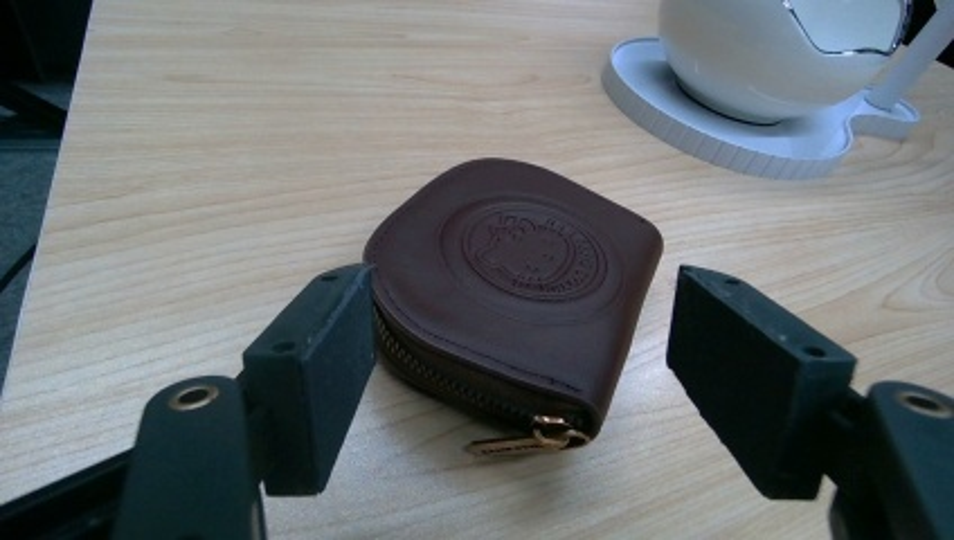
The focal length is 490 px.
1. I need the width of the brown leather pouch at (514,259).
about 7.8 centimeters
